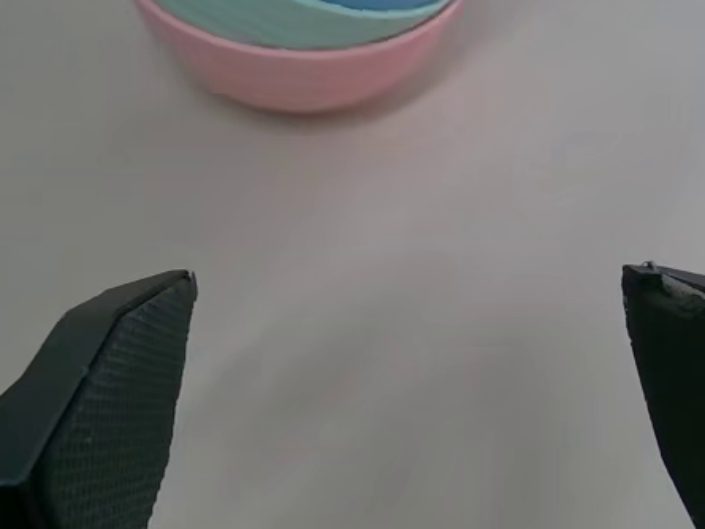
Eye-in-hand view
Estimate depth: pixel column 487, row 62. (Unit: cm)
27.6
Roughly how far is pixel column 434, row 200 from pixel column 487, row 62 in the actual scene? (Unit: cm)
8.6
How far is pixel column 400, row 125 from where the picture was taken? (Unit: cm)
24.9
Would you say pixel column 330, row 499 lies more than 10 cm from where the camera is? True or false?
True.
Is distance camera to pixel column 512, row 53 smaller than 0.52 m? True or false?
True.
